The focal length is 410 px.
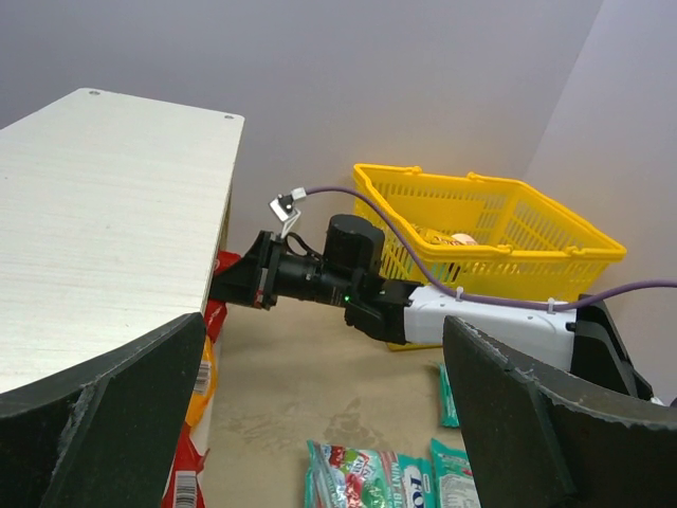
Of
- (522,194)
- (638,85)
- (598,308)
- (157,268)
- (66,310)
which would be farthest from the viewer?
(522,194)

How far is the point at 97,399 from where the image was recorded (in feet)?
0.273

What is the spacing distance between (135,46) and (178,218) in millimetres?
442

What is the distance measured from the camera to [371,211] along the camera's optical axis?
0.744 m

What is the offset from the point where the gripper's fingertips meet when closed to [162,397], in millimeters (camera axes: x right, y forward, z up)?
(-42, -35, -14)

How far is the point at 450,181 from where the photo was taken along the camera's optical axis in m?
0.904

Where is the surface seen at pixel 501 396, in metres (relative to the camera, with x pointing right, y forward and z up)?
(0.036, 0.095, -0.032)

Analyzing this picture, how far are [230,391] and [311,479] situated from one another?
0.596 feet

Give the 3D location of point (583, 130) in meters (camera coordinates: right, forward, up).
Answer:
(0.523, 0.897, 0.278)

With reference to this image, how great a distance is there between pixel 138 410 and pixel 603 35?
1072mm

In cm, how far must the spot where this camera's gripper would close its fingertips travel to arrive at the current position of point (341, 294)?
38.0

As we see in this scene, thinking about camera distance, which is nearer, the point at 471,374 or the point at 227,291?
the point at 471,374

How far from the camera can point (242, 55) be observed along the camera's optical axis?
0.647 m

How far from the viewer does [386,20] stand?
2.305 ft

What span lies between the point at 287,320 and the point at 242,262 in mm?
241

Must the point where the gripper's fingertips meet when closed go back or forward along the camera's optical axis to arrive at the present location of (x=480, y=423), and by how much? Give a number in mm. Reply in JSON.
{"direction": "back", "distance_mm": 39}

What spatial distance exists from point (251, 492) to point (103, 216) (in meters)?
0.371

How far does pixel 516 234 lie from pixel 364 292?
605 mm

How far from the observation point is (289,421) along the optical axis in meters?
0.573

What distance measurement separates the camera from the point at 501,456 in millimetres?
95

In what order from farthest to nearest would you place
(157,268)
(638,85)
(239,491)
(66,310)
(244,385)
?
(638,85), (244,385), (239,491), (157,268), (66,310)

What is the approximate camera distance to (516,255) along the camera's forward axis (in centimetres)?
63.6

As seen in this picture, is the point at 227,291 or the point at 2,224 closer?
the point at 2,224

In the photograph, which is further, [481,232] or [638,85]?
[481,232]

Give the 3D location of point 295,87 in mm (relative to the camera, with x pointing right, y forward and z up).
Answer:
(-85, 707, 292)

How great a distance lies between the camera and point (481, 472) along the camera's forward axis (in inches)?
4.27

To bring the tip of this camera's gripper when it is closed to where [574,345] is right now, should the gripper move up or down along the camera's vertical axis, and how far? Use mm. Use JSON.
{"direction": "down", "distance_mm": 62}
